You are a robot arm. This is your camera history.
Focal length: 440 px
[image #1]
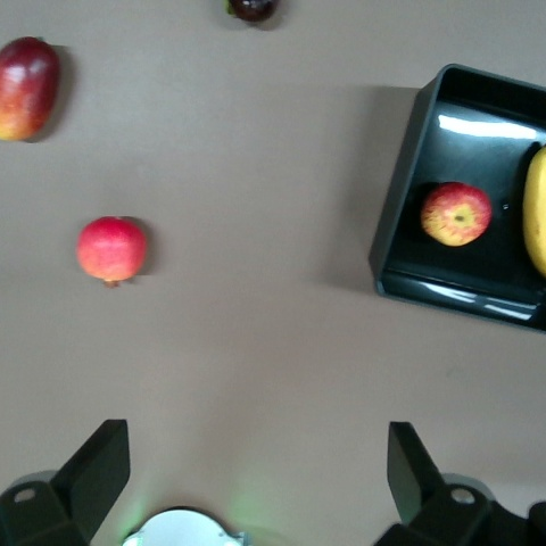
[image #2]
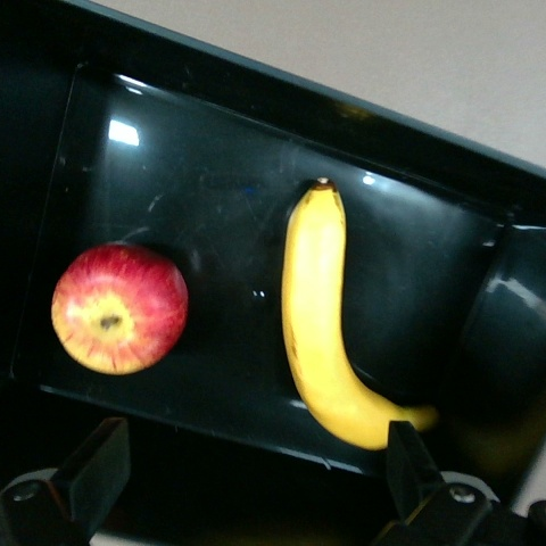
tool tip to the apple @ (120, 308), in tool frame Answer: left by 77mm / up by 40mm / forward by 72mm
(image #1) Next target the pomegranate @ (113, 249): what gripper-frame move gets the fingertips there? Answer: left by 191mm / up by 64mm / forward by 353mm
